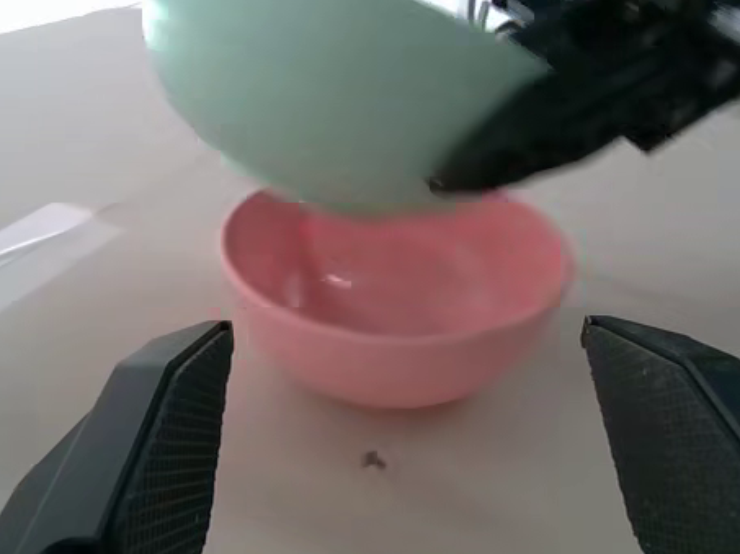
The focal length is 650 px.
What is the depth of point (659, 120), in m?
0.17
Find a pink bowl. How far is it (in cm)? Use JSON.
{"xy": [404, 312], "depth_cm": 30.4}
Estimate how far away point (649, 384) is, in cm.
8.3
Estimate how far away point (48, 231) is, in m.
0.39
